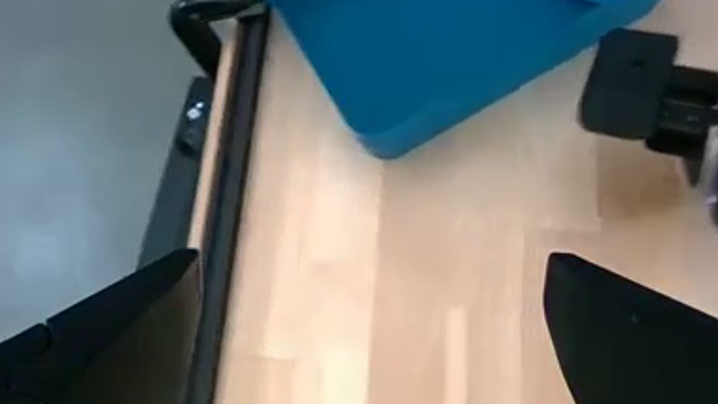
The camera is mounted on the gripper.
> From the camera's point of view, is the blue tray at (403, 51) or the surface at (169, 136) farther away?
The surface at (169, 136)
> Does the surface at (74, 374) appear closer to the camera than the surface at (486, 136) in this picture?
Yes
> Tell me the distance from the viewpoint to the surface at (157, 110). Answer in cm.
About 145.8 centimetres
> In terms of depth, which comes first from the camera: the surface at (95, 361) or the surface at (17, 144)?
The surface at (95, 361)
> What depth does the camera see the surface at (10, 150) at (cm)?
About 148.2 centimetres
